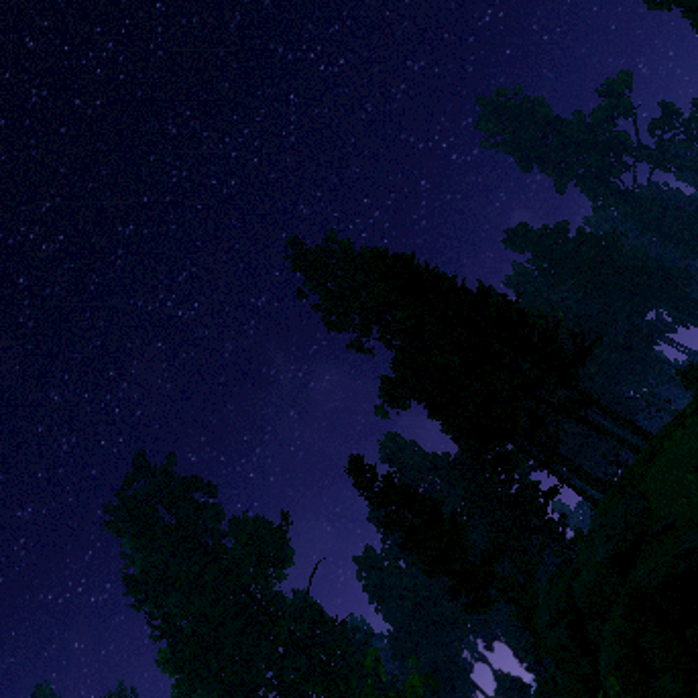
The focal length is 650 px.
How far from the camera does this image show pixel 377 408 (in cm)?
6748

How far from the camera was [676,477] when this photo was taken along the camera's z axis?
84.7 feet

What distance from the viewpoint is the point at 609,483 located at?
5469 cm

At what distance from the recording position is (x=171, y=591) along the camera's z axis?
76304 mm

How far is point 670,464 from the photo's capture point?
26402mm
